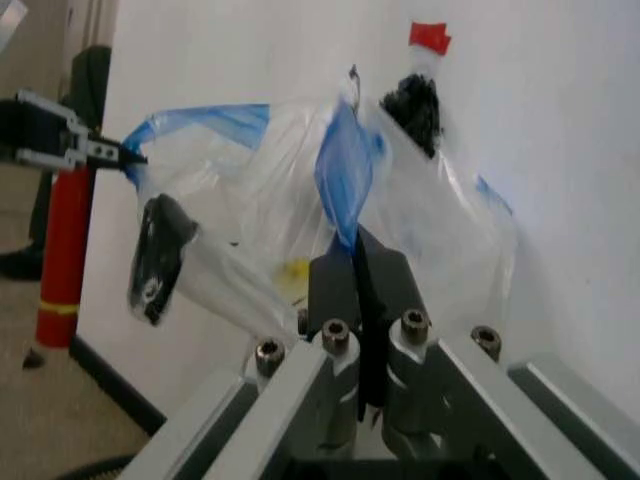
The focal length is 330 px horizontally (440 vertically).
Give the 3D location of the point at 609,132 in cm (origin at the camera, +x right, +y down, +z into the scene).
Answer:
(33.8, -9.6, 37.3)

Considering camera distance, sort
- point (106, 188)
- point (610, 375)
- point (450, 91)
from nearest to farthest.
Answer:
point (610, 375) < point (450, 91) < point (106, 188)

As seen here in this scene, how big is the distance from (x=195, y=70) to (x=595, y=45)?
66.2cm

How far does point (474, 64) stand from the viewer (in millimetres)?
438

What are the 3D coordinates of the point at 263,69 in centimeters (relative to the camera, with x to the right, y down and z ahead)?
(-10.0, -23.9, 59.8)

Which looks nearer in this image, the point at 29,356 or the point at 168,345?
the point at 168,345

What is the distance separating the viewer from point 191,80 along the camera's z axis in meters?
0.682

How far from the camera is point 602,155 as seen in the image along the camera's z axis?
0.375 metres

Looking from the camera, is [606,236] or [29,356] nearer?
[606,236]

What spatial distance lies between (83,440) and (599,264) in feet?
2.952

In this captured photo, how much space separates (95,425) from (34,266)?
0.799m

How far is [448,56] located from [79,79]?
1218mm

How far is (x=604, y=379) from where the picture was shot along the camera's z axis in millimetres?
370

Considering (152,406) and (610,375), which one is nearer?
(610,375)

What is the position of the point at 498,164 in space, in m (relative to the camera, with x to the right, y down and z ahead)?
(0.236, -0.076, 0.422)

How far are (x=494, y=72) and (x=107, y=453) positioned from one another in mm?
843

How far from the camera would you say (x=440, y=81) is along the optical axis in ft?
1.502

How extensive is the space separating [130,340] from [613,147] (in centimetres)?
90.3

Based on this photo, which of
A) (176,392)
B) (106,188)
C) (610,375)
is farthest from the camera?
(106,188)

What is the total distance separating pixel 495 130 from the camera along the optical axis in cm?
42.5

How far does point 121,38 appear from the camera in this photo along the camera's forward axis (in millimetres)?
793

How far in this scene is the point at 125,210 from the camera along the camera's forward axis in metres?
0.774

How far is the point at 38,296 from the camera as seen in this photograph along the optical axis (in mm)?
1096
